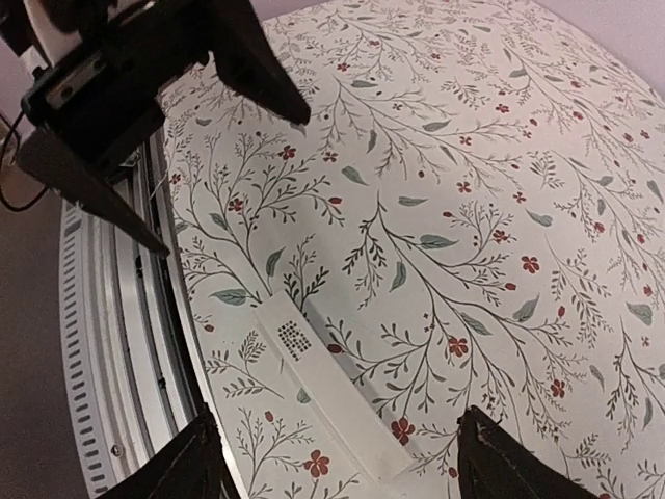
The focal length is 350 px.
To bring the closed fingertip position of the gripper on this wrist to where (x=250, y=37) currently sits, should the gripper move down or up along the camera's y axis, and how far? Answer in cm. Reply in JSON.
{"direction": "up", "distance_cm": 14.7}

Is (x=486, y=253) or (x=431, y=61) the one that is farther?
(x=431, y=61)

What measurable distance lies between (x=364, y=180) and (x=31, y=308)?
399 millimetres

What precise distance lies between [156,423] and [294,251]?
0.187m

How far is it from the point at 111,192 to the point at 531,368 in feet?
0.917

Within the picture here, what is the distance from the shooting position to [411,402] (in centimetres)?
22.8

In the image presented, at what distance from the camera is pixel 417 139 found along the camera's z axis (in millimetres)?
343

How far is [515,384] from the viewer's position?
222mm

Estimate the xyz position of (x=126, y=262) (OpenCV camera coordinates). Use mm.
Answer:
(-208, 15, 314)

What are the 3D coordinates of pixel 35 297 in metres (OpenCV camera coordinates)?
(-0.345, 0.059, 0.307)

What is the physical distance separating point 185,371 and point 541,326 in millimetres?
287

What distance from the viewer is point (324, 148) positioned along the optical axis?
1.152 feet

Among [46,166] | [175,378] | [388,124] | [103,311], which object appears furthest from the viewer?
[388,124]

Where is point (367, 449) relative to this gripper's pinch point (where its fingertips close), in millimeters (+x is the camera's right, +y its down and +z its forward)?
(19, 74, 103)

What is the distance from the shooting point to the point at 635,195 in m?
0.281

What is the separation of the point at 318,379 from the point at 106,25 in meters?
0.235

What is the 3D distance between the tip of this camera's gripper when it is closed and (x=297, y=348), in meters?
0.142

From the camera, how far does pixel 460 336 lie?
0.807 ft

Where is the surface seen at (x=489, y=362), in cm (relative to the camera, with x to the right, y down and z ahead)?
(11.4, 8.4, 23.4)

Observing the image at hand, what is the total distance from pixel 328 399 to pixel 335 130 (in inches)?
10.46

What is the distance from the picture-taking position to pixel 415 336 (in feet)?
0.823

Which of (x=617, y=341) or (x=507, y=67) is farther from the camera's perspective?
(x=507, y=67)

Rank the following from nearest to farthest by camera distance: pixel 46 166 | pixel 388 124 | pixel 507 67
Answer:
pixel 46 166
pixel 388 124
pixel 507 67

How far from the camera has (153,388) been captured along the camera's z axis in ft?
0.823

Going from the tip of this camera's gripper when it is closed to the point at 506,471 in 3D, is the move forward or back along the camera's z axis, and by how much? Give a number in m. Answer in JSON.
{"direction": "back", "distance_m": 0.033}

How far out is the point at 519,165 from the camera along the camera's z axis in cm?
31.4

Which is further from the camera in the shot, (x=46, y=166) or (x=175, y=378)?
(x=175, y=378)
